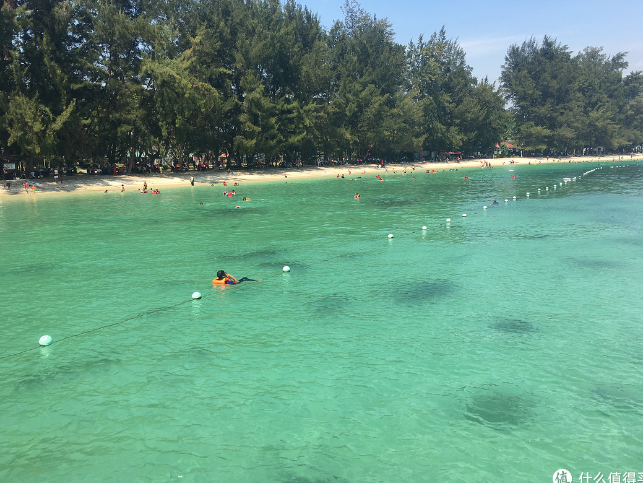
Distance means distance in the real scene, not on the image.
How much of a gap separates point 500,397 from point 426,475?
12.5 feet

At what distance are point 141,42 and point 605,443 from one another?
267 ft

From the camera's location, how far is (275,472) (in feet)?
33.3

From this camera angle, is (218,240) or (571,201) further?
(571,201)

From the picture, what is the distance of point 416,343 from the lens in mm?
16228

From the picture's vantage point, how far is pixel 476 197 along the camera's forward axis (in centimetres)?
5951

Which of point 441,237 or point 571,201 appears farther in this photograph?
point 571,201

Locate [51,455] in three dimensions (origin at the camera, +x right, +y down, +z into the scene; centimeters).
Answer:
(-608, 481, 1079)

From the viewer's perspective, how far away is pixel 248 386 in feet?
44.8

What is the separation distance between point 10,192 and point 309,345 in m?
63.2

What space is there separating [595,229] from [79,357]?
3631 centimetres

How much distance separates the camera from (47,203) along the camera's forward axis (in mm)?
56713

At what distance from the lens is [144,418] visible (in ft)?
39.8

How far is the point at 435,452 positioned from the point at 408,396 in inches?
91.2

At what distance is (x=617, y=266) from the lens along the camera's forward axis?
25.6m

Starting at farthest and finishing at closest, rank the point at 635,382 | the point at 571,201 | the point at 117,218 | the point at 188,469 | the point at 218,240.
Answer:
the point at 571,201 → the point at 117,218 → the point at 218,240 → the point at 635,382 → the point at 188,469

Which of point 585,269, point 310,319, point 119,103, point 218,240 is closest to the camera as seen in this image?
point 310,319

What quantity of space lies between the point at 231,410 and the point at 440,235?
25.9 metres

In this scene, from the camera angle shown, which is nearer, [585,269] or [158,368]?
[158,368]

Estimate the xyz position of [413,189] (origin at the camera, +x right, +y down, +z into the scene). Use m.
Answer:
(13.83, -7.79, 72.43)

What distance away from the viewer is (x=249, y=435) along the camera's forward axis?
11.4 metres

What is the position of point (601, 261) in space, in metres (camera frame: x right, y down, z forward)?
(15.66, 1.13, 26.78)

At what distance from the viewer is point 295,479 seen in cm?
991
